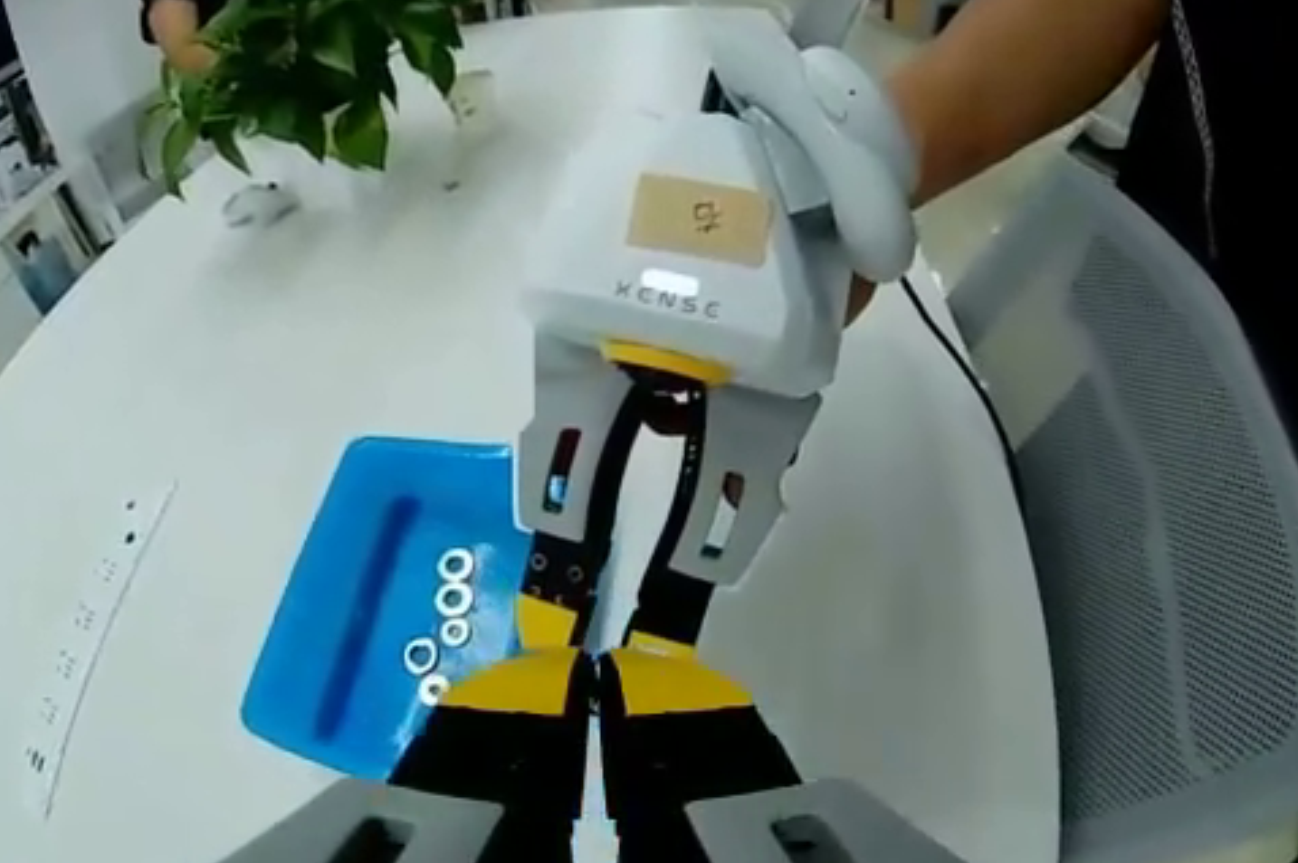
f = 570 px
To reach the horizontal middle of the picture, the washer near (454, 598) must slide right.
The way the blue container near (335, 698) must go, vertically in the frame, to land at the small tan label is up.
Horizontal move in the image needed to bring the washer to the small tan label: right.
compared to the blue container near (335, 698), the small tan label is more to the right in this shot.
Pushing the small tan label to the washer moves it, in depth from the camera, farther
